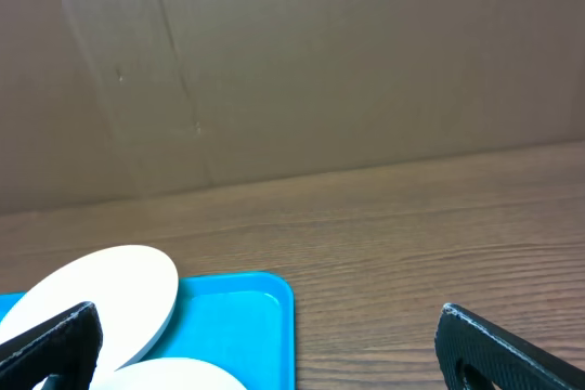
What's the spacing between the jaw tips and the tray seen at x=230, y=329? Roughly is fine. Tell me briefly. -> The gap is 26 cm.
